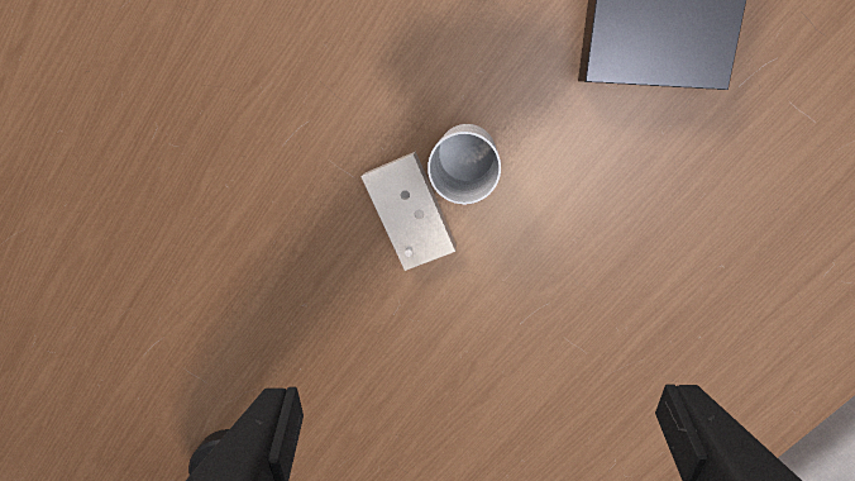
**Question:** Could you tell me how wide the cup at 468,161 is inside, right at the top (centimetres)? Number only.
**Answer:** 4.9

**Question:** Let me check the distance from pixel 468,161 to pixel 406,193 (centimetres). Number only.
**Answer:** 6.0

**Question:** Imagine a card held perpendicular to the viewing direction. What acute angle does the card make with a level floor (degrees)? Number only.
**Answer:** 18

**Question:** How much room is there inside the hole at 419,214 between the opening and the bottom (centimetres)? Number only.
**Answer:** 0.3

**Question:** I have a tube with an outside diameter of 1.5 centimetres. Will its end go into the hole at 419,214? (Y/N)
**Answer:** N

